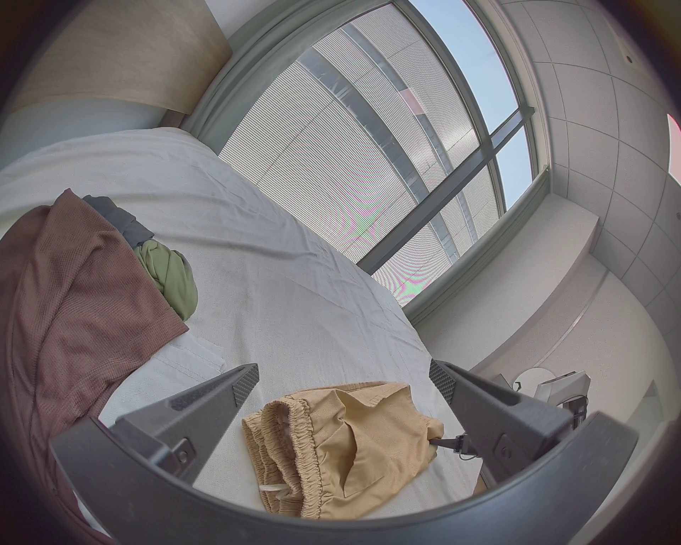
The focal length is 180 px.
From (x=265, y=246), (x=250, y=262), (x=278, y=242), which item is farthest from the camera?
(x=278, y=242)

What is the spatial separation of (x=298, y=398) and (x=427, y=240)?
1679mm

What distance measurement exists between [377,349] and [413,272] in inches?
50.62

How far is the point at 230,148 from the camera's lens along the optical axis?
32.06 inches

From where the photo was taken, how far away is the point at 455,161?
1282mm

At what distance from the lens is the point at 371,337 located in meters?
0.649

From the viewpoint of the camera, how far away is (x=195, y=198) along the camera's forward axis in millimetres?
398

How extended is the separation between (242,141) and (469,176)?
1.676 metres

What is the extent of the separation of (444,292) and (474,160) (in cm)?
131.9

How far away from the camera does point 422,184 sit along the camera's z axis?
52.59 inches

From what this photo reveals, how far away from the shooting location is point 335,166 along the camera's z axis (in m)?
1.072

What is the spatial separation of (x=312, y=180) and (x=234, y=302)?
3.278 ft

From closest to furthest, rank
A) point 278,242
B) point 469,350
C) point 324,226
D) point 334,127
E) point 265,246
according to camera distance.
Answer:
point 265,246 → point 278,242 → point 334,127 → point 324,226 → point 469,350

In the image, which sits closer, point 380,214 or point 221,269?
point 221,269

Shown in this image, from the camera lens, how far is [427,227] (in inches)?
58.62

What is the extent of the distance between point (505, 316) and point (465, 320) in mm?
448

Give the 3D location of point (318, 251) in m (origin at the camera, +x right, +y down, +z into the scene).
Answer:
(-0.107, -0.107, 0.918)

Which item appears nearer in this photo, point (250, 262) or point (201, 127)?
point (250, 262)

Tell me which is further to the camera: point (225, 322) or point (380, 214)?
point (380, 214)

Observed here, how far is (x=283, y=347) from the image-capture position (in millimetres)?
324

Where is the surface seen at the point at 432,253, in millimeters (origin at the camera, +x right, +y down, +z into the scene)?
(900, -182, 1673)

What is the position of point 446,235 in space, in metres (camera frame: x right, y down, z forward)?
(1.016, -0.359, 1.599)

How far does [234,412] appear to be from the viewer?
0.063 m
